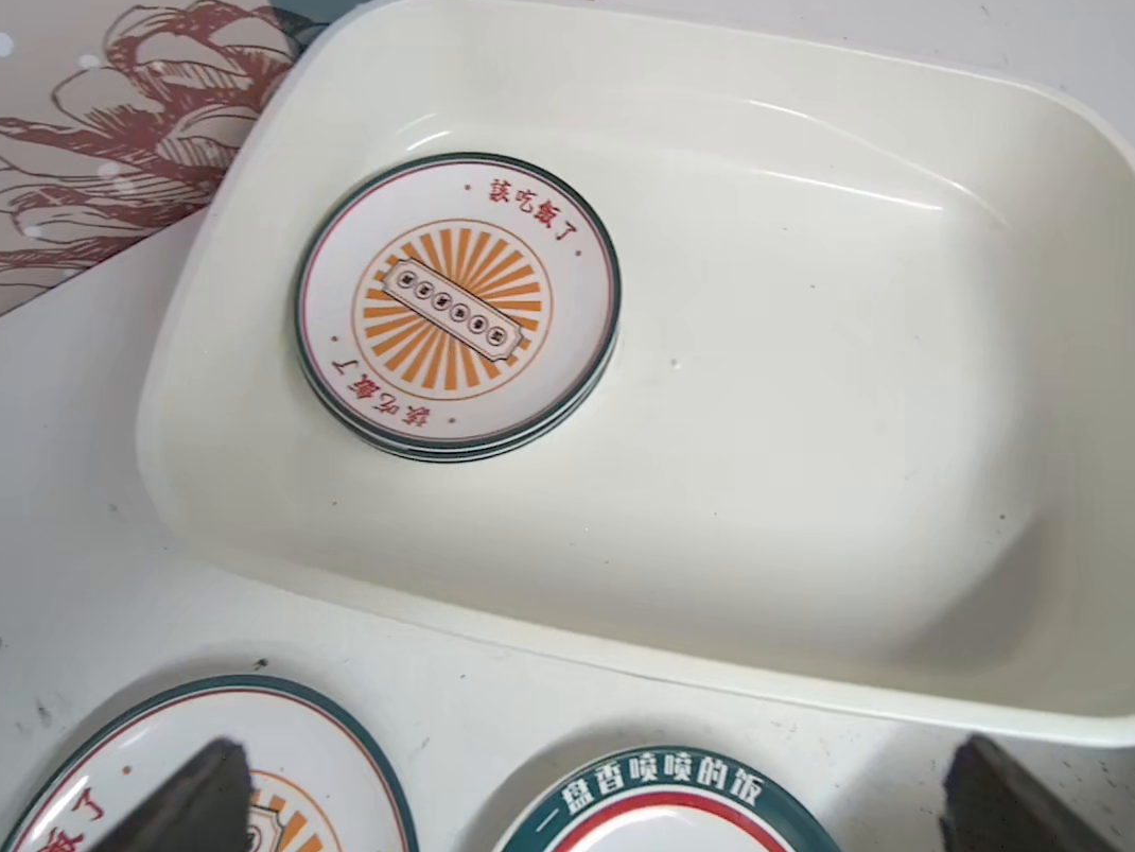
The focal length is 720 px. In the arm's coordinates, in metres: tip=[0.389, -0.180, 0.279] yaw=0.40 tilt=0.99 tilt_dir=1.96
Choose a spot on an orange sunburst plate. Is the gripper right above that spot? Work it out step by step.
Orange sunburst plate: at (456, 303)
Going straight down, the gripper lands at: (581, 794)
Offset right in the picture: about -0.071 m
Offset up in the picture: about 0.229 m
Picture right, in the arm's axes = (cos(yaw), sin(yaw)) = (cos(0.40), sin(0.40)) = (0.921, 0.389)
Picture up, in the arm's axes = (-sin(yaw), cos(yaw)) = (-0.389, 0.921)
Move = offset right * picture right + offset up * picture up = -0.071 * (0.921, 0.389) + 0.229 * (-0.389, 0.921) = (-0.154, 0.183) m
Goal = tip + move = (0.389, -0.180) + (-0.154, 0.183) = (0.235, 0.003) m
Distance to move = sqrt((-0.154)^2 + 0.183^2) = 0.239 m
Lined up (within 0.02 m)? 0.239 >= 0.02, so no
